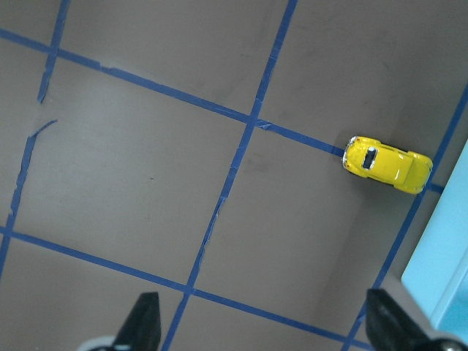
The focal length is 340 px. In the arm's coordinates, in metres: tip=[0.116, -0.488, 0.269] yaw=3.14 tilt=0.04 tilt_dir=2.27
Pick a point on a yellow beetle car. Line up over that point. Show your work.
Yellow beetle car: at (369, 159)
Where the gripper would land: (240, 190)
Offset right in the image ≈ 0.149 m
Offset up in the image ≈ 0.040 m
Image right, in the arm's axes = (cos(yaw), sin(yaw)) = (cos(3.14), sin(3.14)) = (-1.000, 0.002)
Image up, in the arm's axes = (-sin(yaw), cos(yaw)) = (-0.002, -1.000)
Move = offset right * image right + offset up * image up = 0.149 * (-1.000, 0.002) + 0.040 * (-0.002, -1.000) = (-0.149, -0.040) m
New position = tip + move = (0.116, -0.488) + (-0.149, -0.040) = (-0.033, -0.528) m
Distance to move = sqrt((-0.149)^2 + (-0.040)^2) = 0.154 m
Lined up before the move (within 0.02 m)? 0.154 >= 0.02, so no
